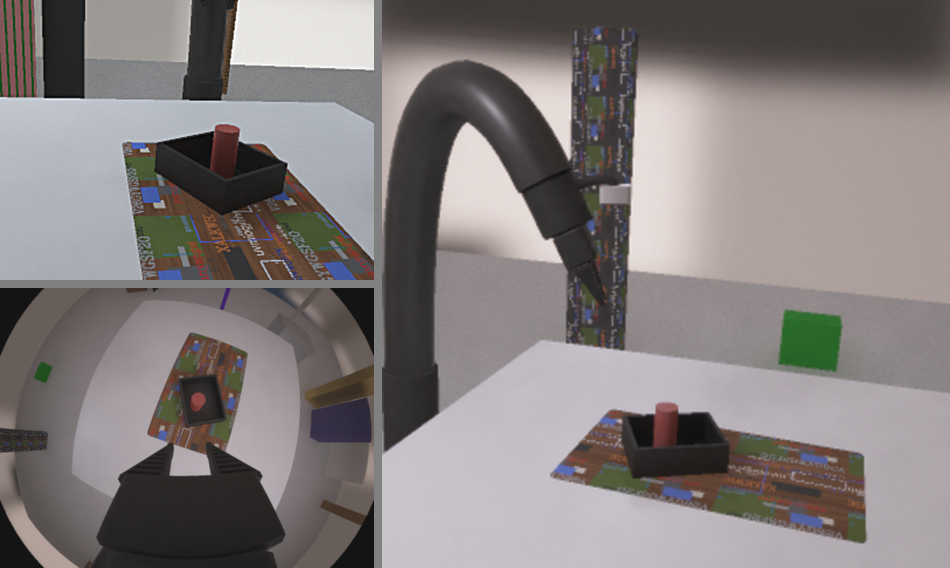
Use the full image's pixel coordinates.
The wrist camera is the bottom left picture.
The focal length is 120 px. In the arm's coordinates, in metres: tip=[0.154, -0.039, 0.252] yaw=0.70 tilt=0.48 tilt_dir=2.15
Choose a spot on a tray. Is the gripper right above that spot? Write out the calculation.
Tray: at (211, 403)
Spot straight below the gripper: (184, 440)
Offset right in the picture ≈ 0.073 m
Offset up in the picture ≈ 0.096 m
Picture right, in the arm's axes = (cos(yaw), sin(yaw)) = (cos(0.70), sin(0.70)) = (0.765, 0.644)
Picture up, in the arm's axes = (-sin(yaw), cos(yaw)) = (-0.644, 0.765)
Move = offset right × picture right + offset up × picture up = 0.073 × (0.765, 0.644) + 0.096 × (-0.644, 0.765) = (-0.006, 0.120) m
Target = tip + move = (0.154, -0.039) + (-0.006, 0.120) = (0.148, 0.081) m
Distance to move = √((-0.006)² + 0.120²) = 0.120 m
Lined up (within 0.02 m)? 0.120 ≥ 0.02, so no
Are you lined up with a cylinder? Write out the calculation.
Cylinder: at (197, 402)
Spot straight below the gripper: (184, 440)
Offset right in the picture ≈ 0.028 m
Offset up in the picture ≈ 0.084 m
Picture right, in the arm's axes = (cos(yaw), sin(yaw)) = (cos(0.70), sin(0.70)) = (0.765, 0.644)
Picture up, in the arm's axes = (-sin(yaw), cos(yaw)) = (-0.644, 0.765)
Move = offset right × picture right + offset up × picture up = 0.028 × (0.765, 0.644) + 0.084 × (-0.644, 0.765) = (-0.033, 0.082) m
Target = tip + move = (0.154, -0.039) + (-0.033, 0.082) = (0.121, 0.043) m
Distance to move = √((-0.033)² + 0.082²) = 0.088 m
Lined up (within 0.02 m)? 0.088 ≥ 0.02, so no
